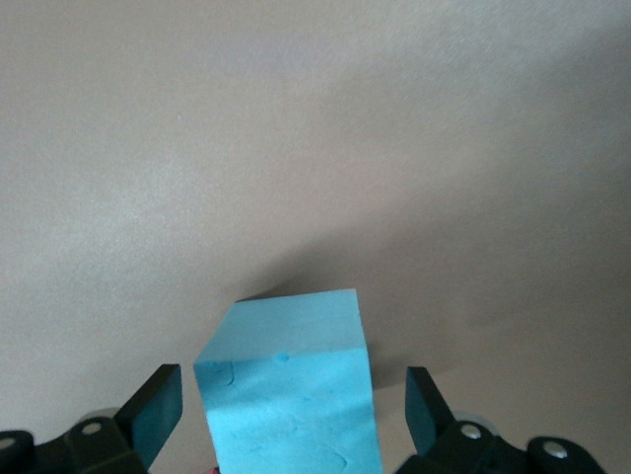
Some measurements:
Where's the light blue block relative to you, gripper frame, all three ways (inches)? left 0.0, up 0.9, back 1.4
